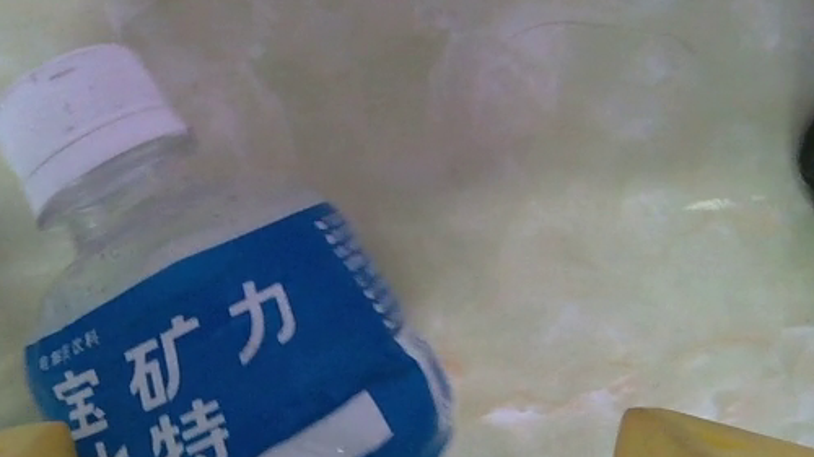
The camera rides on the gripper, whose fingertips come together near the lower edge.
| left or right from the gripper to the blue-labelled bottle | left |
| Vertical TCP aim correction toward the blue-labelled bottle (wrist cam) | up |
